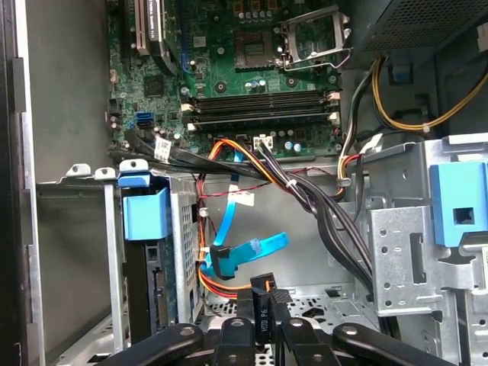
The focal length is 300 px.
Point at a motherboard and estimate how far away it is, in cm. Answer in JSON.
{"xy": [200, 75], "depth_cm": 32.0}
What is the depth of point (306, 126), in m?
0.316
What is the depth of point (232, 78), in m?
0.322
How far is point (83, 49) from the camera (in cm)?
27.8
